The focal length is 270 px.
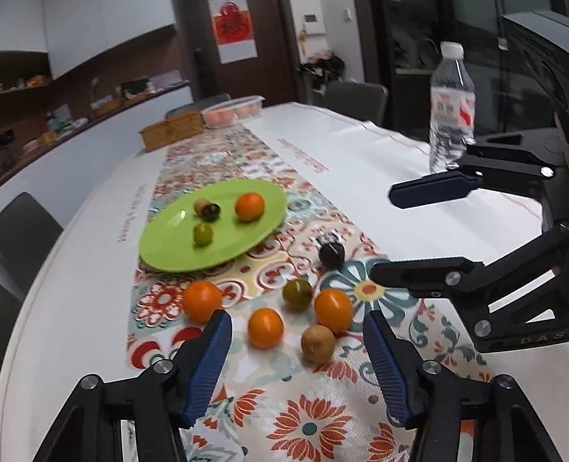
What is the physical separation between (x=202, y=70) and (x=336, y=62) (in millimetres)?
1151

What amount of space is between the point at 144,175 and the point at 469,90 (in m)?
0.788

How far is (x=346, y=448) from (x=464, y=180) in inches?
7.25

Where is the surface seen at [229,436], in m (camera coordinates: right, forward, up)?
(-0.042, 0.149, -0.145)

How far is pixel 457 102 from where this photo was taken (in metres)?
0.273

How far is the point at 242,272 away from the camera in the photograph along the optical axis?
0.293 meters

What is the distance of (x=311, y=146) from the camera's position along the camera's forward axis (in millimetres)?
601

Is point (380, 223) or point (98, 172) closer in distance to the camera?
point (380, 223)

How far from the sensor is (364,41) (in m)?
1.558

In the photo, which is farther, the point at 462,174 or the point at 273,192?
the point at 273,192

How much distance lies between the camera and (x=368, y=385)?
166mm

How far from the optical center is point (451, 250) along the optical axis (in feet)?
0.848

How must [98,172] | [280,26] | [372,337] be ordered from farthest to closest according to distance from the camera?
[280,26], [98,172], [372,337]

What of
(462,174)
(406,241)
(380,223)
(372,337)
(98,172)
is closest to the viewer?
(372,337)

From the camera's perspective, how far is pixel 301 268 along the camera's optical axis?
27.9 centimetres

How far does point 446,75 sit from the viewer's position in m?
0.271

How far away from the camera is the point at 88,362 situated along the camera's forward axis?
21.4 centimetres

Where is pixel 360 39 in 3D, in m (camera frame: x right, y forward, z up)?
(0.533, 1.555, 1.413)

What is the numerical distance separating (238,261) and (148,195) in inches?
14.87

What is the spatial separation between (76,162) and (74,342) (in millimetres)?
1692

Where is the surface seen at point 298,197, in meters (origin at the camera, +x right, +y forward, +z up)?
(0.020, 0.408, 0.051)

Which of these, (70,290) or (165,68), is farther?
(165,68)

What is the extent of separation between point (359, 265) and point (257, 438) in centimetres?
19.0
